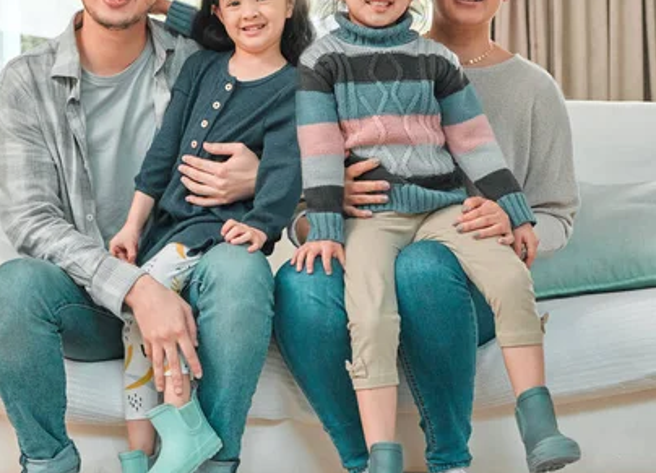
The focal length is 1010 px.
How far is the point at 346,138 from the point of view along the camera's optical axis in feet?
5.72

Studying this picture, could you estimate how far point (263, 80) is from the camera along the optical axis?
1819 millimetres

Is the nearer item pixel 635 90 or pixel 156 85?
pixel 156 85

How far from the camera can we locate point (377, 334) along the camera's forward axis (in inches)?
61.0

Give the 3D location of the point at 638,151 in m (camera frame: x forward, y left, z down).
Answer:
(2.36, -0.72, -0.19)

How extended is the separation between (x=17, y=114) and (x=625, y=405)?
3.96ft

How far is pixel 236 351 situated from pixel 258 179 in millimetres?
336

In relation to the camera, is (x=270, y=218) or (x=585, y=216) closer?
(x=270, y=218)

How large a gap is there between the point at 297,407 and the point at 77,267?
45cm

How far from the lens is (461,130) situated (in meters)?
1.74

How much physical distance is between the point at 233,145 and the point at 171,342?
0.39 meters

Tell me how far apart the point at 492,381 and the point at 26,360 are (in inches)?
30.4

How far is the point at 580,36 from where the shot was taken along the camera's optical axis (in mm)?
3957

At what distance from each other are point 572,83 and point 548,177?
2191 millimetres

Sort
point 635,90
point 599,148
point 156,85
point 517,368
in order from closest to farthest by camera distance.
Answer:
point 517,368
point 156,85
point 599,148
point 635,90

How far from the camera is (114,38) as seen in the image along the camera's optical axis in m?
1.88

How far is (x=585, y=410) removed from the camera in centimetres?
184

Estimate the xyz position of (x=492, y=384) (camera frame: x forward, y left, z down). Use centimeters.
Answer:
(175, -28, 25)

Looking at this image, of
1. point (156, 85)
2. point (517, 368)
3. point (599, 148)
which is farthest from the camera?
point (599, 148)

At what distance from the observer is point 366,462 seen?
65.1 inches

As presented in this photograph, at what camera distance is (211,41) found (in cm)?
190

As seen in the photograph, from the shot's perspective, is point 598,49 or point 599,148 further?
point 598,49

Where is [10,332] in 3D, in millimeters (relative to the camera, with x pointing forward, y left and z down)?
(1551, 490, 148)
